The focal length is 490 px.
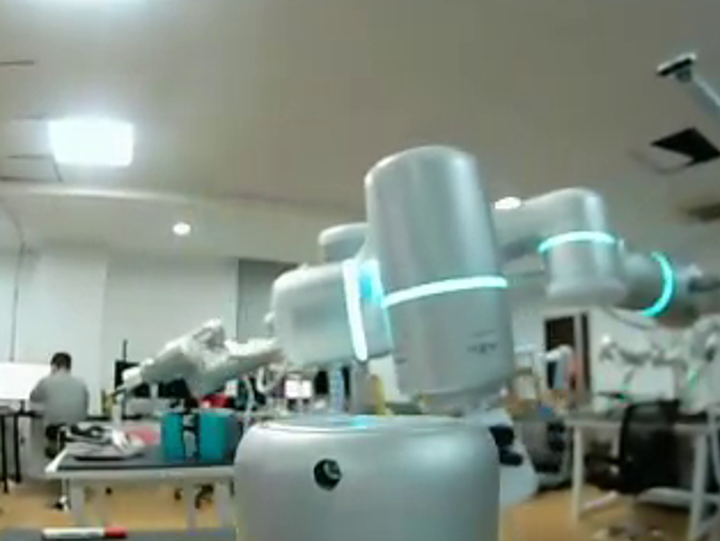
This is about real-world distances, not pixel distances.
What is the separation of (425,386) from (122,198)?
4.135m

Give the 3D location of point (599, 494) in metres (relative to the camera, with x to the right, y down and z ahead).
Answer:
(1.999, 1.791, 3.362)

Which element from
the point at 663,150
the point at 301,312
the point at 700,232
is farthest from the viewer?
the point at 700,232

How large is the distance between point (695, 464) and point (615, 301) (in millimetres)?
2471

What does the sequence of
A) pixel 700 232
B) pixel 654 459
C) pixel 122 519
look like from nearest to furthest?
pixel 654 459 < pixel 122 519 < pixel 700 232

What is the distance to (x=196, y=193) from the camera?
4.038 m

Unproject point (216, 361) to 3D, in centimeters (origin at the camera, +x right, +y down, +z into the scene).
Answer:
(-51.0, 31.0, 164.9)

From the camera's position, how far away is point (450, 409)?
1.131 feet

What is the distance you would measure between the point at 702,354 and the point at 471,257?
323.5 centimetres

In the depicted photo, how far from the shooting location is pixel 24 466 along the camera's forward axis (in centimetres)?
367.5

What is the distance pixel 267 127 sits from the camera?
10.101 ft

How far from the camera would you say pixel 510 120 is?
9.491 ft

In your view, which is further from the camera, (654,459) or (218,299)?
(218,299)

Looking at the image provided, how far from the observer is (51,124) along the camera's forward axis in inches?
103.70

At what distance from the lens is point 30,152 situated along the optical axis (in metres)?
2.940

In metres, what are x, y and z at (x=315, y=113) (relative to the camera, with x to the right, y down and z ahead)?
(-0.281, -0.992, 2.936)

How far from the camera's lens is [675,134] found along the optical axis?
2705 millimetres

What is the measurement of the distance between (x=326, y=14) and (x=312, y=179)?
73.59 inches

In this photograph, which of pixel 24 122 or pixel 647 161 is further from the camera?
pixel 647 161

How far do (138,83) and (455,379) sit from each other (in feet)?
9.065

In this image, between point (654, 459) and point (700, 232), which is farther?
point (700, 232)

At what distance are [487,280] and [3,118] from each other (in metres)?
3.354

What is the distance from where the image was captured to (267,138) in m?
3.222
